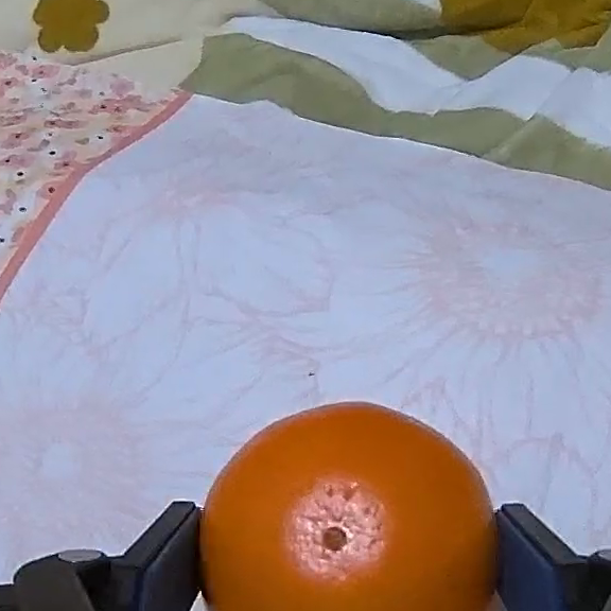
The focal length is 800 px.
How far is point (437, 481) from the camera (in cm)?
12.7
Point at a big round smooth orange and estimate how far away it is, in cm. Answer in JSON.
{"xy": [346, 528], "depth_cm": 12.0}
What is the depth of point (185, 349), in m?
0.212
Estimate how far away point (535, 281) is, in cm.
21.1
